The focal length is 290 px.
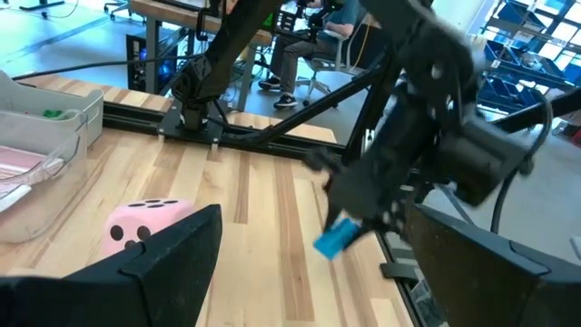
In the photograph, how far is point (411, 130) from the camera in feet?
1.01

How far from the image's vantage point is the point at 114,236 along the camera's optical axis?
310 mm

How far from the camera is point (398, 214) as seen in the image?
0.34 meters

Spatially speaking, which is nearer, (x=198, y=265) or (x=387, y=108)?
(x=198, y=265)

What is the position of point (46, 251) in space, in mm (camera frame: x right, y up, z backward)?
(-298, -103, -352)

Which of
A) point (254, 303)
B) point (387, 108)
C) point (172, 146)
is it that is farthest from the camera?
point (387, 108)

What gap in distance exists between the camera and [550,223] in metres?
2.49

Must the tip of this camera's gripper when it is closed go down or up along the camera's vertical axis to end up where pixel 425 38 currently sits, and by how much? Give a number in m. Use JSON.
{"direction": "up", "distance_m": 0.140}

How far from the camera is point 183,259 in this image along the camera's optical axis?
7.5cm

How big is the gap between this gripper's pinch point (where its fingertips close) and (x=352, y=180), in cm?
22.6

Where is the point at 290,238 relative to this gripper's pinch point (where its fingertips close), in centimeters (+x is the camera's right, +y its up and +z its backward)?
(-1.2, -9.7, -36.2)

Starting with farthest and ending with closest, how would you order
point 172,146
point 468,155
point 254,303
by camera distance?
point 172,146
point 254,303
point 468,155

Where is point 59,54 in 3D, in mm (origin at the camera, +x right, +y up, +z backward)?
(-2141, 1023, -2672)

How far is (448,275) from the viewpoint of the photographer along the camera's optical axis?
0.274 ft

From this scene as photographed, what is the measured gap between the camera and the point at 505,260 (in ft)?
0.21

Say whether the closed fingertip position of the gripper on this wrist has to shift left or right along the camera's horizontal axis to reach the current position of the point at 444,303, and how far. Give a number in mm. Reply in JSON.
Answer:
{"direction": "right", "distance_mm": 34}

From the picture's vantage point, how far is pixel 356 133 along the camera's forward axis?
65.8cm

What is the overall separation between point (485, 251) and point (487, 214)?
279.2cm

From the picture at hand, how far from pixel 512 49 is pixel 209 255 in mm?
4939

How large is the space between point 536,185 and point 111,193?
3.89 meters

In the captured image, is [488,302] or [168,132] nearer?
[488,302]

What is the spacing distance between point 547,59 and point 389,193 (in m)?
4.86

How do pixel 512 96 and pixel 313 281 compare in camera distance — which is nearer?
pixel 313 281

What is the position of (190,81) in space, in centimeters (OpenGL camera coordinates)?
(-19.0, 15.8, -54.4)

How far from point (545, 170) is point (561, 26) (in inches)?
69.36

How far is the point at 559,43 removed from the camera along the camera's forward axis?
143.02 inches

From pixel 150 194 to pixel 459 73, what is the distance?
45.1cm
